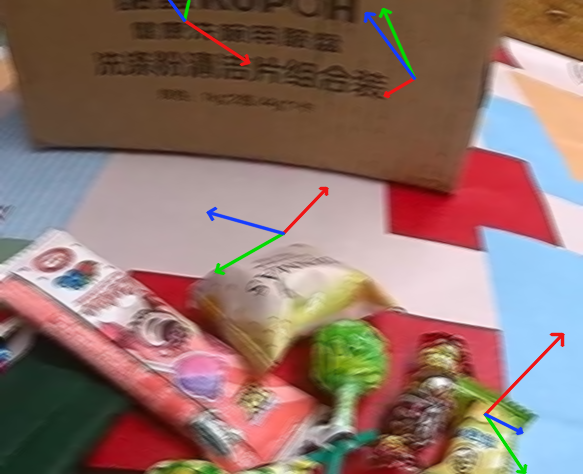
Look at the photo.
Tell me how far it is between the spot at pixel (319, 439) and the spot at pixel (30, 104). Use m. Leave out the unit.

0.223

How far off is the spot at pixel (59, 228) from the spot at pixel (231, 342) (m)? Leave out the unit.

0.110

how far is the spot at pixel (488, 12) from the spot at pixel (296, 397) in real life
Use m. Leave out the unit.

0.170

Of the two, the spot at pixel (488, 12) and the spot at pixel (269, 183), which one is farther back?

spot at pixel (269, 183)

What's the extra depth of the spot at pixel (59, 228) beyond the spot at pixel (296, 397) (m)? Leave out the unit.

0.061

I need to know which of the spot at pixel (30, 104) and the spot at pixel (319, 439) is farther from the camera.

spot at pixel (30, 104)

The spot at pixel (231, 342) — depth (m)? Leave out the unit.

0.159

